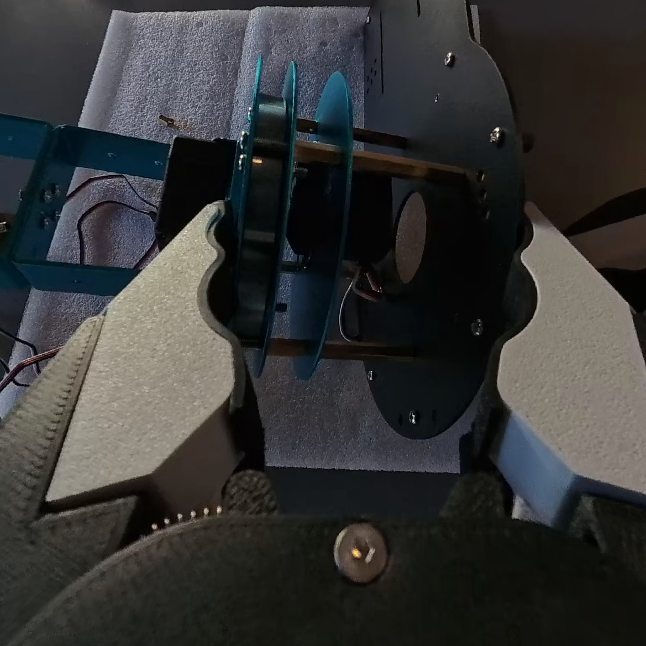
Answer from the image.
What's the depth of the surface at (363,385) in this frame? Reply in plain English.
It's 25.2 cm away.
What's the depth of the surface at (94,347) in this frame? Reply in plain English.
It's 9.0 cm away.
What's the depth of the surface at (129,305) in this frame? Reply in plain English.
It's 9.7 cm away.
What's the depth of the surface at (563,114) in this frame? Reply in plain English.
It's 25.9 cm away.
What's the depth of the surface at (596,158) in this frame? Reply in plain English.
It's 25.0 cm away.
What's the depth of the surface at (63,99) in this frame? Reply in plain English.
It's 32.4 cm away.
